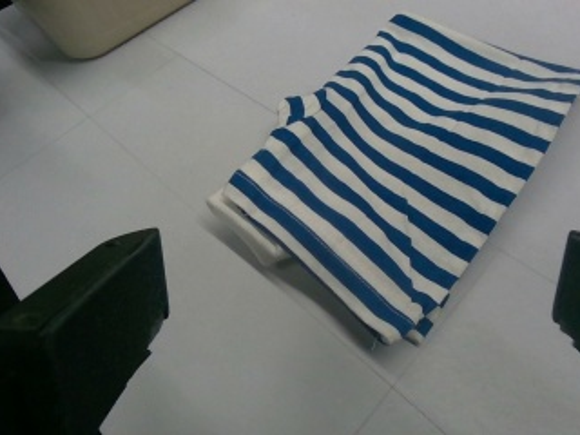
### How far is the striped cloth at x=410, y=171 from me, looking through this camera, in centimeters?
Looks like 22.3cm.

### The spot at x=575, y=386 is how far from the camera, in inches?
The spot at x=575, y=386 sits about 6.4in away.

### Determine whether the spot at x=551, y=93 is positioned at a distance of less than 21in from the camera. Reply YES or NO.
YES

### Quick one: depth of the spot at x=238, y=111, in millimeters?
I'd say 299mm.

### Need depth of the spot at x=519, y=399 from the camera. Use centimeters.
I'd estimate 16.5cm.

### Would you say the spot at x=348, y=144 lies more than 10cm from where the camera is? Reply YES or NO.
YES

